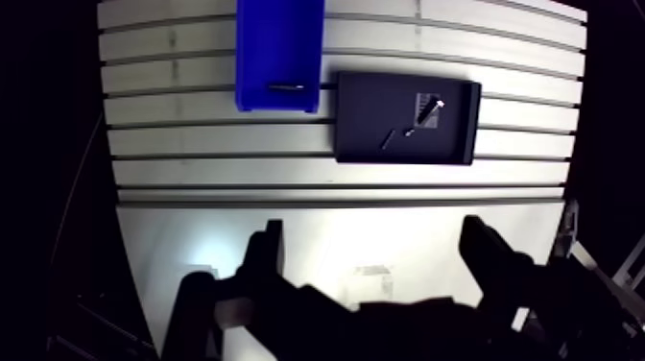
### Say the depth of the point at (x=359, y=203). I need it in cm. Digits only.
56.5

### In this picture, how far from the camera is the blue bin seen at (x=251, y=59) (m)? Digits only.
0.476

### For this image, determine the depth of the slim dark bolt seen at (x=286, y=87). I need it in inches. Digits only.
19.3

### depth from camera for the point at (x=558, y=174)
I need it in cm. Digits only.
56.2

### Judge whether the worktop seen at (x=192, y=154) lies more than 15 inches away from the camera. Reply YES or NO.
YES.

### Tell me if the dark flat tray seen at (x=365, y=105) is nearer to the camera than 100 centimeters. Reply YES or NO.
YES.

